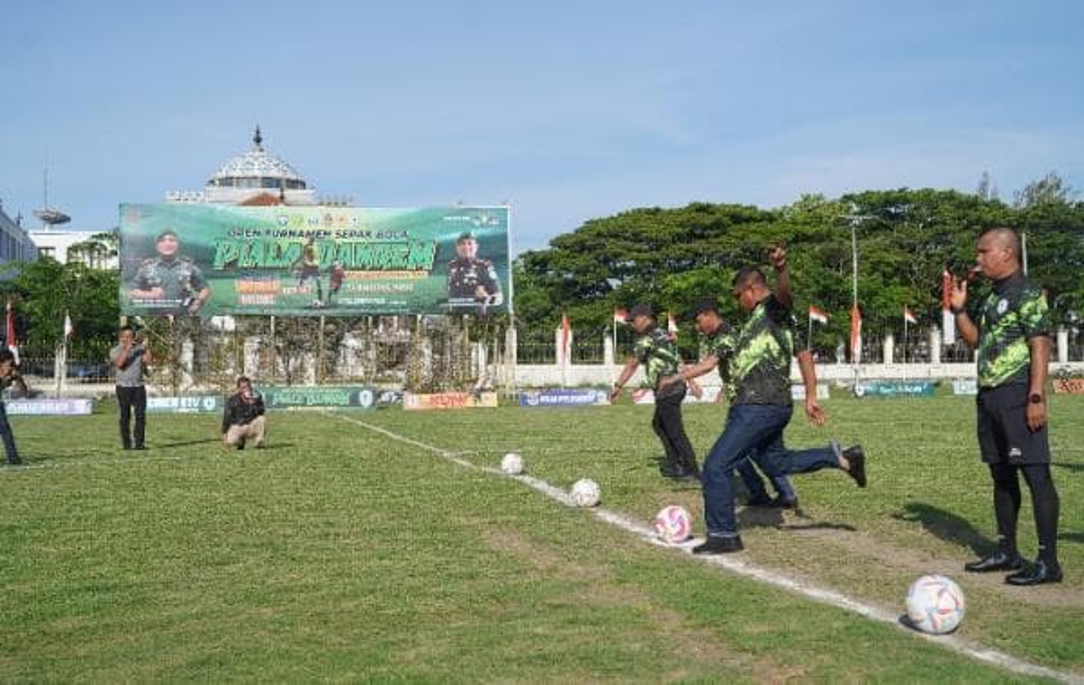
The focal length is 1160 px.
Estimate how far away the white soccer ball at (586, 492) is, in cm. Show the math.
Edge pixels: (568, 493), (601, 493)
Real size ≈ 30.4 cm
Apparent size = 601 - 568 = 33 px
Depth = focal length * real size / apparent size = 1160 * 30.4 / 33 = 1068.6 cm
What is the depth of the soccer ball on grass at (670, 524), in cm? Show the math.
Edge pixels: (673, 504), (673, 544)
Real size ≈ 29.9 cm
Apparent size = 544 - 504 = 40 px
Depth = focal length * real size / apparent size = 1160 * 29.9 / 40 = 867.1 cm
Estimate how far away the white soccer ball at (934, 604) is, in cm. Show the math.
Edge pixels: (904, 604), (965, 604)
Real size ≈ 30.3 cm
Apparent size = 965 - 904 = 61 px
Depth = focal length * real size / apparent size = 1160 * 30.3 / 61 = 576.2 cm
